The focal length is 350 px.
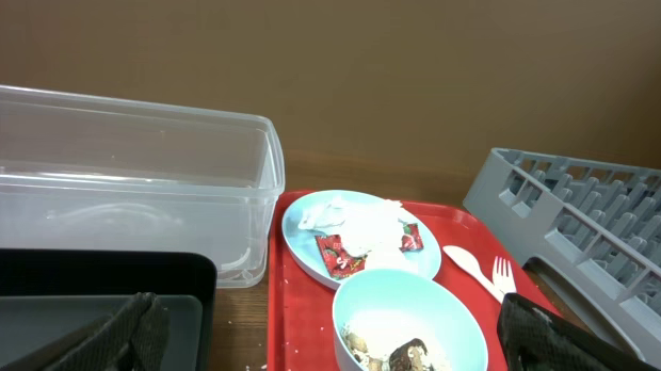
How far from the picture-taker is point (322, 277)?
0.332 m

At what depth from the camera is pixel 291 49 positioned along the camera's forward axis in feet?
1.779

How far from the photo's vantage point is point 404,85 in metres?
0.598

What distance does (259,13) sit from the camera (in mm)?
511

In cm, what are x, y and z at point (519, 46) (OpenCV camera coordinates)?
(32.7, -24.0, 59.2)

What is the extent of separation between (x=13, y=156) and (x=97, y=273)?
225 mm

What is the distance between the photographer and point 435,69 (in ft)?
1.943

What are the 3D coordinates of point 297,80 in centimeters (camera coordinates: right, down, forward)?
(-5.3, -17.2, 56.8)

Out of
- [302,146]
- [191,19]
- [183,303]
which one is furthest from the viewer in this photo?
[302,146]

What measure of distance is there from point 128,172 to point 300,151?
0.277 m

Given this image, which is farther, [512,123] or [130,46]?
[512,123]

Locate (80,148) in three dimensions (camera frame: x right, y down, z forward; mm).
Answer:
(-287, -42, 396)

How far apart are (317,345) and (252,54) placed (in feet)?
1.430

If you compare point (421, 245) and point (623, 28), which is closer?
point (421, 245)

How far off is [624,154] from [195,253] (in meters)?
0.897

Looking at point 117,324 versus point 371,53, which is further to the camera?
point 371,53

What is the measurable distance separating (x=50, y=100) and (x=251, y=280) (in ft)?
0.951

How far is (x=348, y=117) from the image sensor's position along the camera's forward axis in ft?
2.009

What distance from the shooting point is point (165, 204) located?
26.1 centimetres

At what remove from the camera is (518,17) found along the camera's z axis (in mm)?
567

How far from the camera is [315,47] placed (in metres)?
0.546

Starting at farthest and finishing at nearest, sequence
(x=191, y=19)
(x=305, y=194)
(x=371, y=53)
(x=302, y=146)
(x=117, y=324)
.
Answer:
(x=302, y=146), (x=371, y=53), (x=191, y=19), (x=305, y=194), (x=117, y=324)
